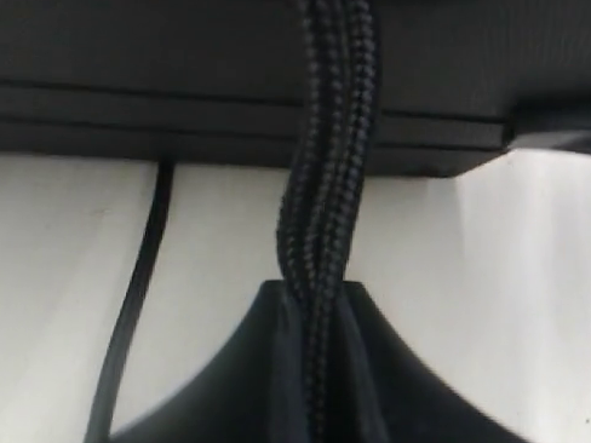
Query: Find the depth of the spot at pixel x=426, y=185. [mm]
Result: Looks like 287 millimeters.
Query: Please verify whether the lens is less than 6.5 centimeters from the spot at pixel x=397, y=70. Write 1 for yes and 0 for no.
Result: 0
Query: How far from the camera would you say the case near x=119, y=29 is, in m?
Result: Depth: 0.133 meters.
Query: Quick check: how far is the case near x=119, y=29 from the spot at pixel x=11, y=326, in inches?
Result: Estimated: 5.5 inches.
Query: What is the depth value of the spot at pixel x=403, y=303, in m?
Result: Roughly 0.255 meters.
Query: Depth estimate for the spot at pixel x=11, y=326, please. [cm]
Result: The depth is 22.8 centimeters.
